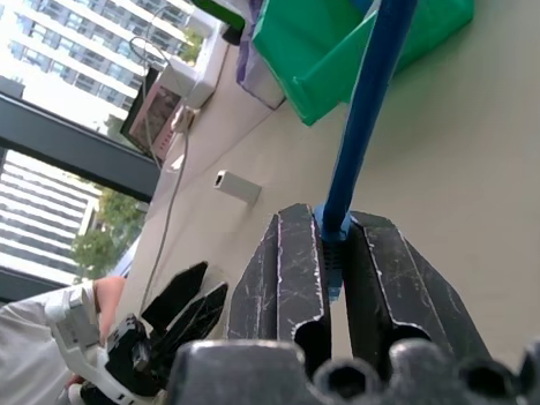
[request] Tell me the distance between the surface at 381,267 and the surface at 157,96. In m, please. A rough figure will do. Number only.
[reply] 0.91
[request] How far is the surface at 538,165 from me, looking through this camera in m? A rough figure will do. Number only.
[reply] 0.17
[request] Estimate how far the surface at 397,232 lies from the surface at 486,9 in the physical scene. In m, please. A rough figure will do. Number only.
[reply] 0.20
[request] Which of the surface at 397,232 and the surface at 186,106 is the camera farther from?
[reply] surface at 186,106
